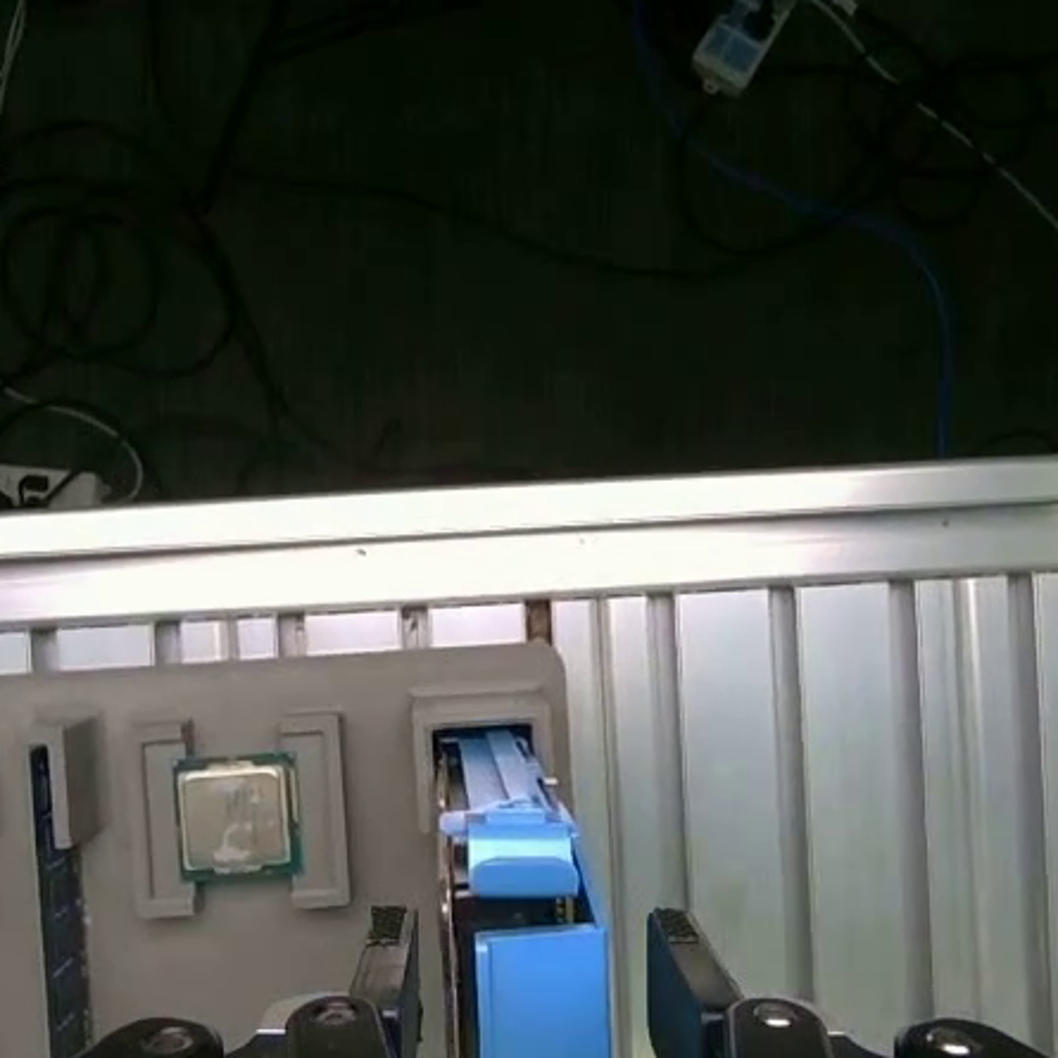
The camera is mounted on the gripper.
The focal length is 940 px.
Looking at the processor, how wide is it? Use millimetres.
36
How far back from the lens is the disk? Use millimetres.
146
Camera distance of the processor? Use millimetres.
284
